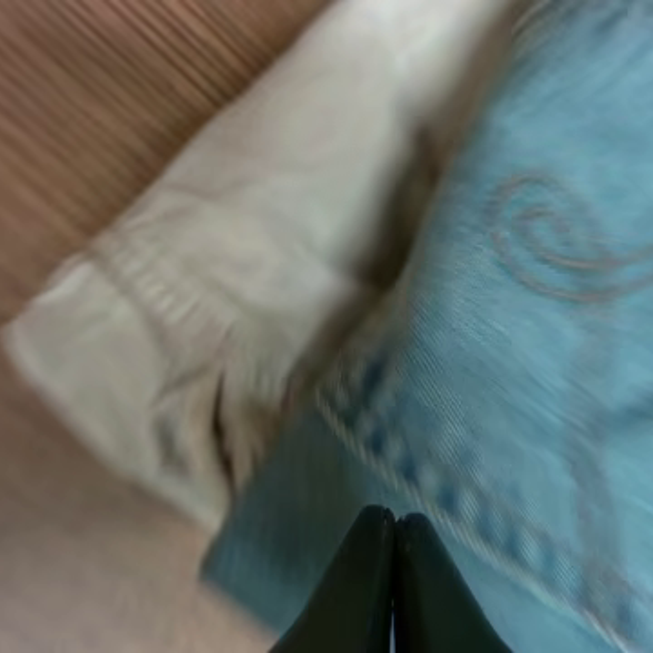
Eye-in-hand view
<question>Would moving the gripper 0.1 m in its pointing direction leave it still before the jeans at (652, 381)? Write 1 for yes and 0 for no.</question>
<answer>0</answer>
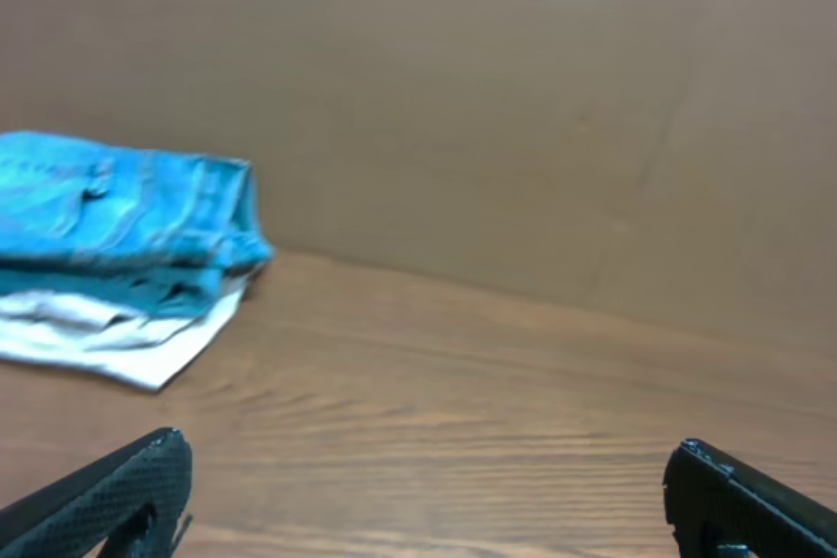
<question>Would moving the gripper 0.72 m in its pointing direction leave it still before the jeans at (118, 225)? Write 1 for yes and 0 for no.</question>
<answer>0</answer>
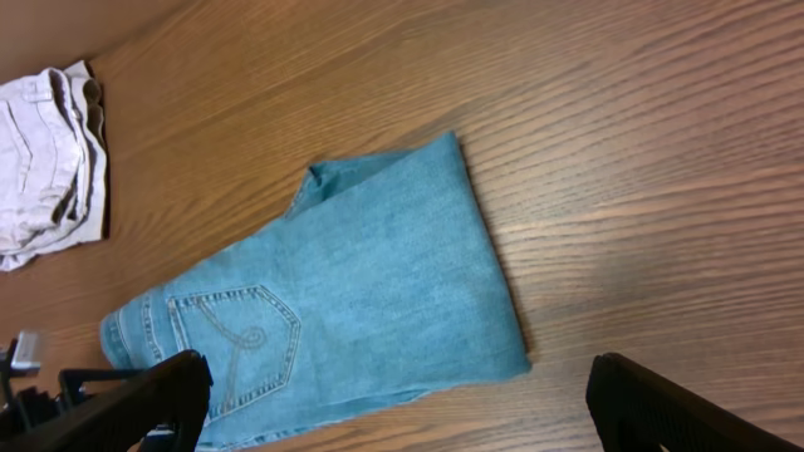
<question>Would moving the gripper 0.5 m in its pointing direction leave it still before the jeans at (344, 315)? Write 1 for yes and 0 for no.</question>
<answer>0</answer>
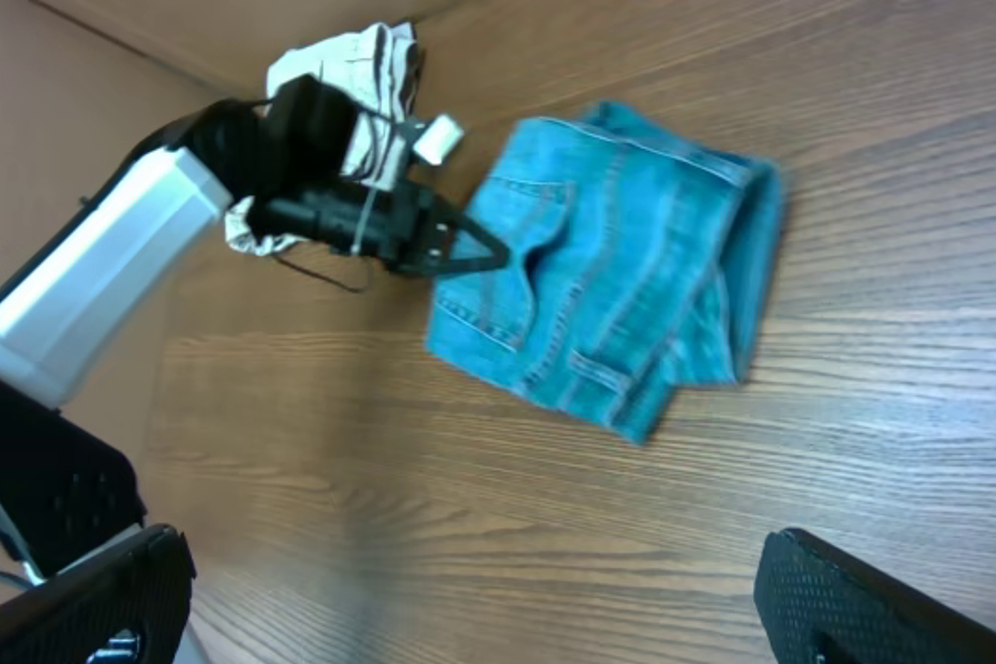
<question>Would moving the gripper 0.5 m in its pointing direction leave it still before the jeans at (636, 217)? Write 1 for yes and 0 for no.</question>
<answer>0</answer>
